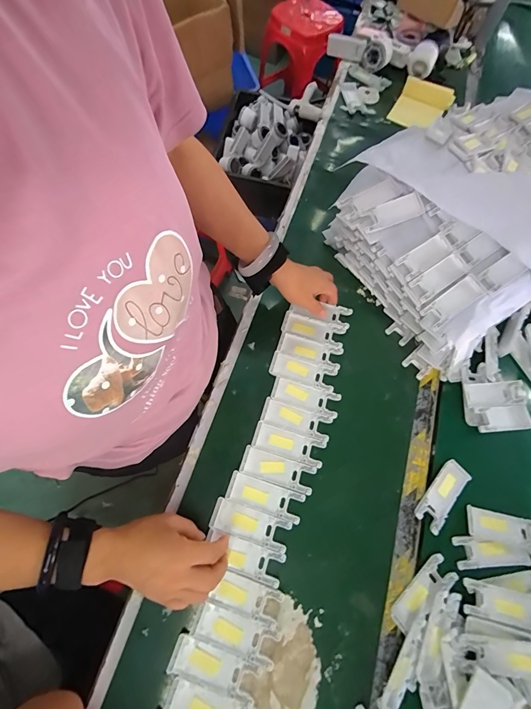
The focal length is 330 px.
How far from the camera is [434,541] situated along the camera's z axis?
0.469m

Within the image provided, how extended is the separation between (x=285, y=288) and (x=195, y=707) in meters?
0.528

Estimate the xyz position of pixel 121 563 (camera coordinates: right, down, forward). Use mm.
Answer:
(-143, 207, 330)

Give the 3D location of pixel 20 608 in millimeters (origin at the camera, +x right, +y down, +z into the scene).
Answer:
(-386, 399, 523)

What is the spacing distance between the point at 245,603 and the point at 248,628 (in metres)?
0.027

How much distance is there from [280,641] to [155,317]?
0.429 metres

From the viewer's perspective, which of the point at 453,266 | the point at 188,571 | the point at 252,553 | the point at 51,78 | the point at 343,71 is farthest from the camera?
the point at 343,71

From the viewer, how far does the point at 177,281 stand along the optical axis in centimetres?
24.1

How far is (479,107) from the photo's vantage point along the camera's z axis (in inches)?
27.51

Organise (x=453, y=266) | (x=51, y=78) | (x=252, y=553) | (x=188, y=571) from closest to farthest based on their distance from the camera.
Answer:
(x=51, y=78), (x=188, y=571), (x=252, y=553), (x=453, y=266)

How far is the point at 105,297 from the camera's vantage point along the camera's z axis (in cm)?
20.3

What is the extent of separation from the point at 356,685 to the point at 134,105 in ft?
2.023

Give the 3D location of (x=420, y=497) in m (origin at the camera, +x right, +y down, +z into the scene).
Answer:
(0.230, 0.211, 0.492)

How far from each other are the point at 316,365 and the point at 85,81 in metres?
0.448

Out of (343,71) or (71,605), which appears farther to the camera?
(343,71)

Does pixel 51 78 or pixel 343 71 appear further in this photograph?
pixel 343 71

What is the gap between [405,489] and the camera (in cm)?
49.5

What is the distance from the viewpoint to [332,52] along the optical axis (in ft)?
2.955

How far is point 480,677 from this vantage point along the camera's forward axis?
0.385 m

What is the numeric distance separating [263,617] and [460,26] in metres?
1.398

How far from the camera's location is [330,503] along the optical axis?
47.5cm

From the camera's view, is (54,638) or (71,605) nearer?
(54,638)

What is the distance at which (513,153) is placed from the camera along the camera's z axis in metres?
0.636
